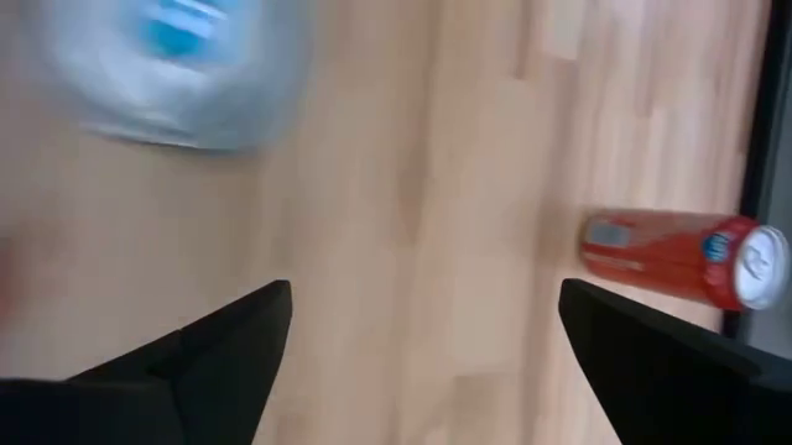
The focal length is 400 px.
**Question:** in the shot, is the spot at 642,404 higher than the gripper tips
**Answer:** No.

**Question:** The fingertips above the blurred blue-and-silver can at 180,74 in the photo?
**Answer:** No.

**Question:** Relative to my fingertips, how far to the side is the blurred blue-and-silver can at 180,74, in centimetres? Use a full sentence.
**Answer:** I need to move sideways to line up with the blurred blue-and-silver can at 180,74, and the move is 11.9 centimetres left.

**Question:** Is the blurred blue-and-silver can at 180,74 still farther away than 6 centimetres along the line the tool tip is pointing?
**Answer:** yes

